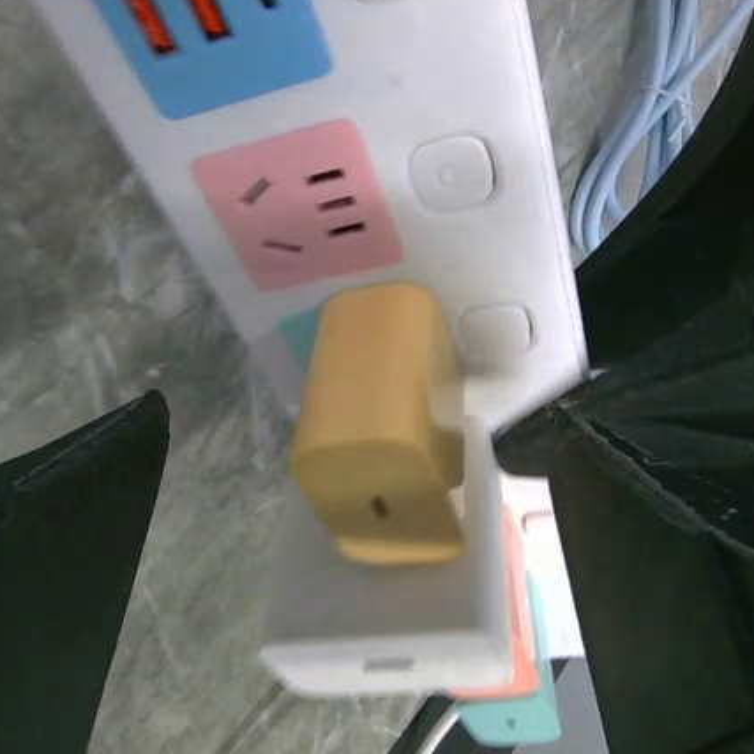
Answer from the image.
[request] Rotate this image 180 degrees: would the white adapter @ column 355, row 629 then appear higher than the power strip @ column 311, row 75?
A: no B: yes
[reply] B
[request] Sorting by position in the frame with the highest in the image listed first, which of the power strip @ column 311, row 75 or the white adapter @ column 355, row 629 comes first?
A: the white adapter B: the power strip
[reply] B
